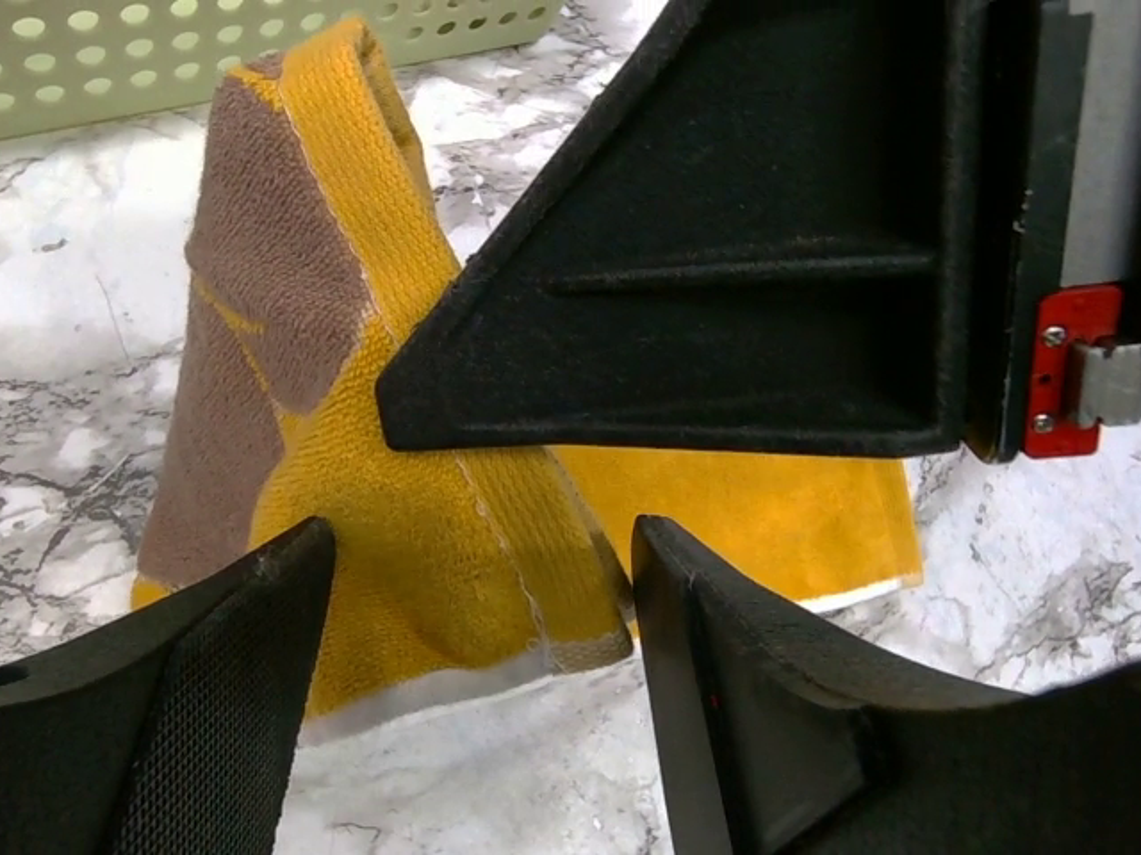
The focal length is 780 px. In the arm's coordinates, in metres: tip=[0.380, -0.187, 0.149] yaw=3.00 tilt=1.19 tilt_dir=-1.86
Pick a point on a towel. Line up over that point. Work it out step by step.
Towel: pixel (482, 595)
Where the gripper would land: (480, 533)
Gap right in the picture ≈ -0.005 m
Gap up in the picture ≈ -0.014 m
Picture right, in the arm's axes = (cos(yaw), sin(yaw)) = (cos(3.00), sin(3.00)) = (-0.990, 0.141)
Picture up, in the arm's axes = (-sin(yaw), cos(yaw)) = (-0.141, -0.990)
Move = gap right × picture right + gap up × picture up = -0.005 × (-0.990, 0.141) + (-0.014) × (-0.141, -0.990) = (0.007, 0.013) m
Goal = tip + move = (0.380, -0.187) + (0.007, 0.013) = (0.387, -0.174) m
Distance to move = √(0.007² + 0.013²) = 0.015 m
Lined up before the move (within 0.02 m)? 0.015 < 0.02, so yes
